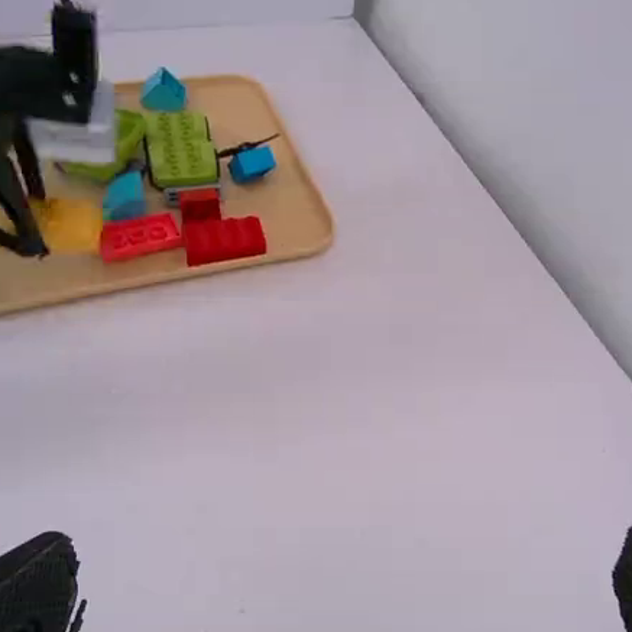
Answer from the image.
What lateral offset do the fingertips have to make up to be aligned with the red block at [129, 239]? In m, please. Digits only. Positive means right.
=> -0.175
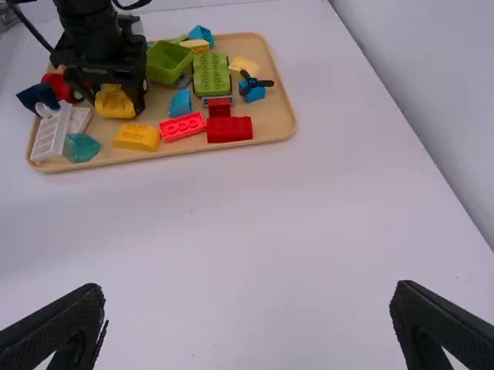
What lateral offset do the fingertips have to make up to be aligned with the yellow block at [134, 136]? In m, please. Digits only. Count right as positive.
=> -0.156
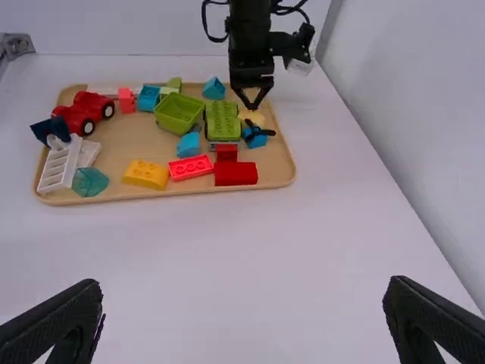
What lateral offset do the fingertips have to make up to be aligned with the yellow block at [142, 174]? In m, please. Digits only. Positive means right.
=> -0.145
